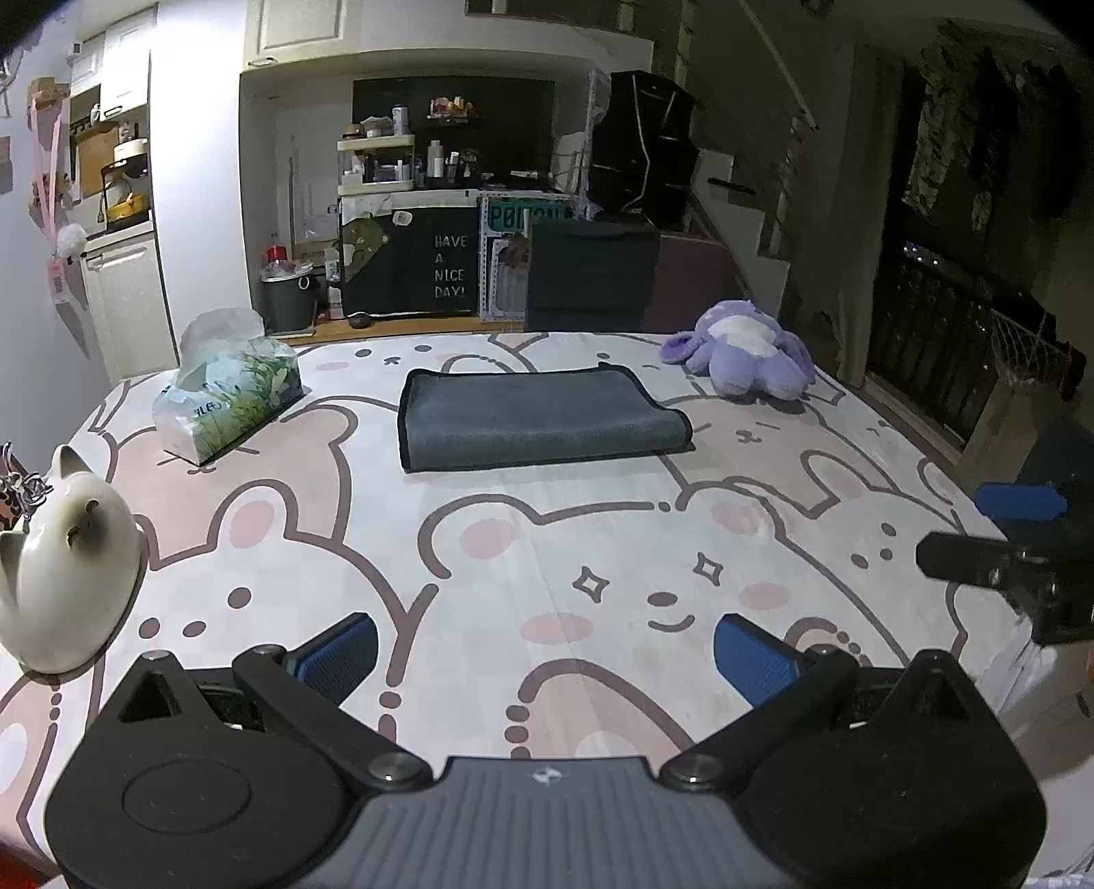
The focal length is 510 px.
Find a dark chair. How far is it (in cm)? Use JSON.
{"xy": [592, 274], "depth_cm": 129.4}
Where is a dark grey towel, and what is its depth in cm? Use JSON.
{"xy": [537, 419], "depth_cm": 53.2}
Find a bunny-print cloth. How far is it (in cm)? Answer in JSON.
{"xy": [548, 548], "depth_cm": 40.1}
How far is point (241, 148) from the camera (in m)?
1.406
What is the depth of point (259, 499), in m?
0.417
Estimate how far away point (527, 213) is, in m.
1.897
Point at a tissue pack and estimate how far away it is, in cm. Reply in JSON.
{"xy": [230, 401], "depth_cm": 44.9}
